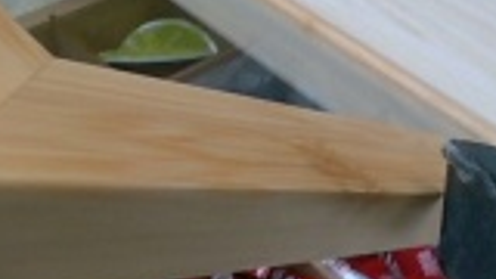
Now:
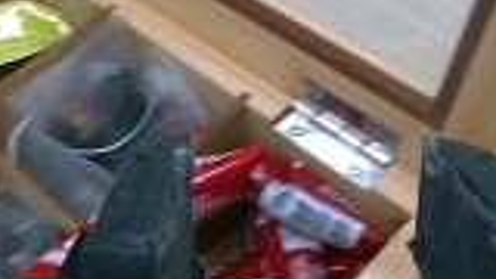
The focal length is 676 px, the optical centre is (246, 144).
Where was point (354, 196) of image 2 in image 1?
hidden
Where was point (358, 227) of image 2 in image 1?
hidden
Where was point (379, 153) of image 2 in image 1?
out of view
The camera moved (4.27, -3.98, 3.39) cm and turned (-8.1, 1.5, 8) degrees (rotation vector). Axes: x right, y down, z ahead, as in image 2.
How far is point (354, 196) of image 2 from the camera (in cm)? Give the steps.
Same point in image 1: hidden, so can't triangulate
Estimated depth ≈ 20.6 cm
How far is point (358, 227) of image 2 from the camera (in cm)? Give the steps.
Same point in image 1: hidden, so can't triangulate
Estimated depth ≈ 19.9 cm
